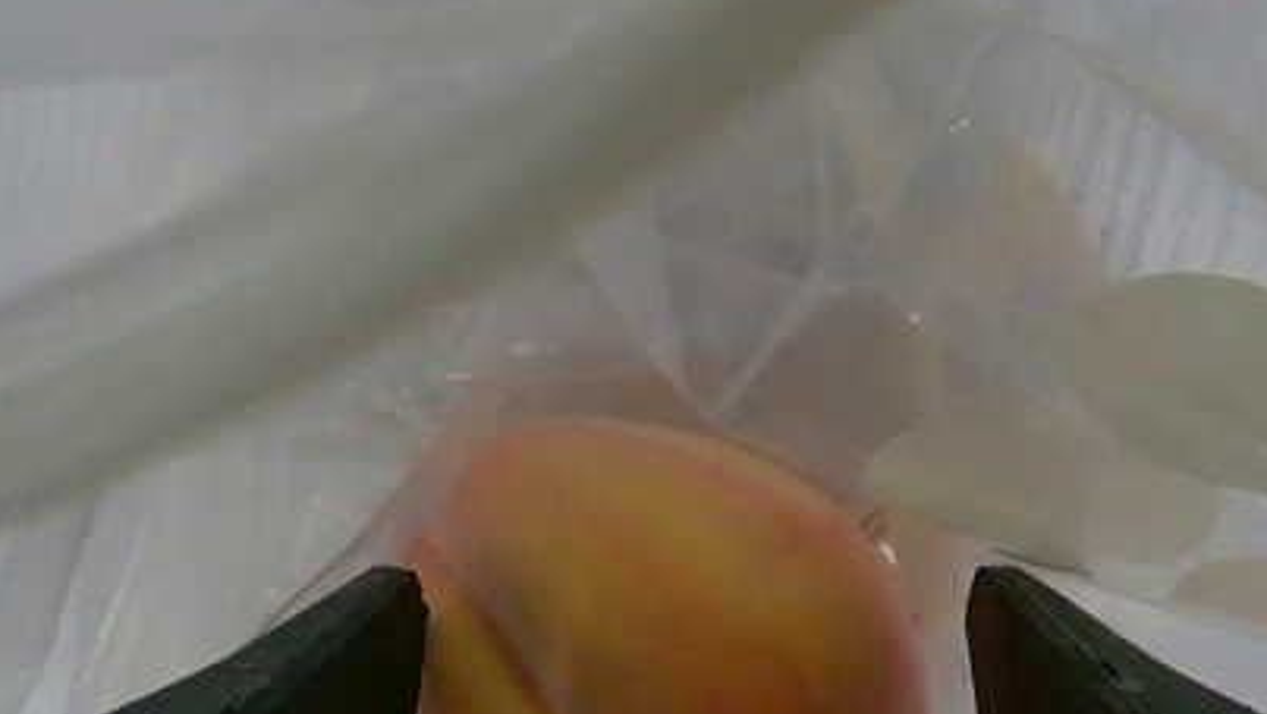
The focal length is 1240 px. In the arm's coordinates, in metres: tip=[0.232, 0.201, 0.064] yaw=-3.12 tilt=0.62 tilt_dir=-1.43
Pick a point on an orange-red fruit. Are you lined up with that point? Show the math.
Orange-red fruit: pixel (677, 680)
Going straight down, the gripper lands at: (692, 589)
Error right in the picture ≈ 0.001 m
Error up in the picture ≈ -0.003 m
Picture right, in the arm's axes = (cos(yaw), sin(yaw)) = (cos(-3.12), sin(-3.12)) = (-1.000, -0.022)
Picture up, in the arm's axes = (-sin(yaw), cos(yaw)) = (0.022, -1.000)
Move = error right · picture right + error up · picture up = 0.001 · (-1.000, -0.022) + (-0.003) · (0.022, -1.000) = (-0.001, 0.003) m
New position = tip + move = (0.232, 0.201) + (-0.001, 0.003) = (0.231, 0.204) m
Length of the move = √((-0.001)² + 0.003²) = 0.003 m
Lined up (within 0.02 m)? 0.003 < 0.02, so yes
